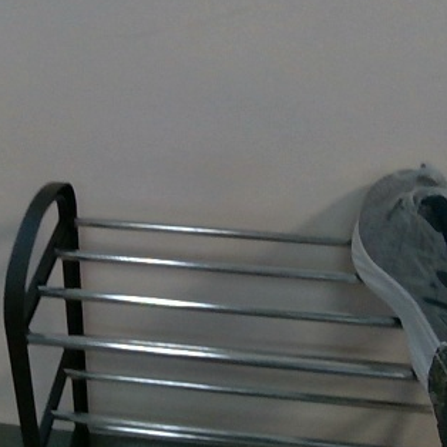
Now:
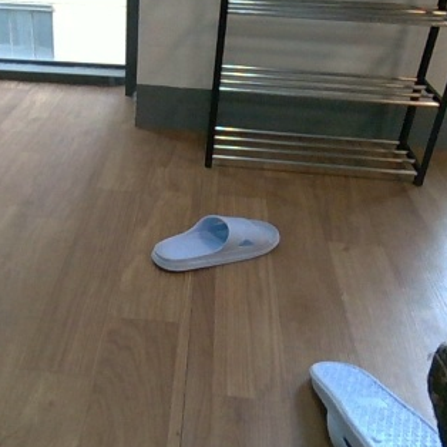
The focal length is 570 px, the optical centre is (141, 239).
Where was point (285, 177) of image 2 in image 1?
hidden
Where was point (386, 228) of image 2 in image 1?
hidden
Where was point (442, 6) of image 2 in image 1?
hidden
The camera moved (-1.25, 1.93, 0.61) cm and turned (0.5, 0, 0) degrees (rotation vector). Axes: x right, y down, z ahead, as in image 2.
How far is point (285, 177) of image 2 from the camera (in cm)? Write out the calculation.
Same point in image 1: hidden, so can't triangulate
Depth by eye ~ 127.4 cm
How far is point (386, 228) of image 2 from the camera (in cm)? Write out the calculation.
Same point in image 1: hidden, so can't triangulate
Depth by eye ~ 109.1 cm
